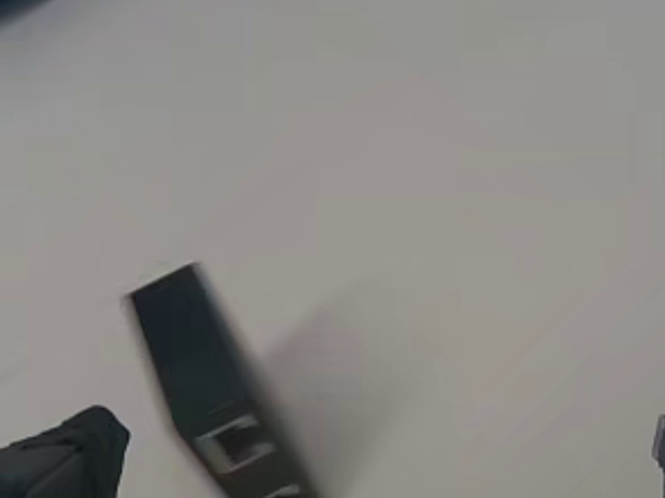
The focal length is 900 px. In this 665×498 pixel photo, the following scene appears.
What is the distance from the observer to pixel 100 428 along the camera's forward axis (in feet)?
0.313

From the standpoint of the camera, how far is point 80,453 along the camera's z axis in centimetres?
8.7

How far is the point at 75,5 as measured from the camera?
1.466 ft

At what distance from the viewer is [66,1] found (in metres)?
0.454

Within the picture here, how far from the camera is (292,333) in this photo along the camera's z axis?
23.6 centimetres

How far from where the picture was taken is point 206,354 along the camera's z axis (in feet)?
0.559
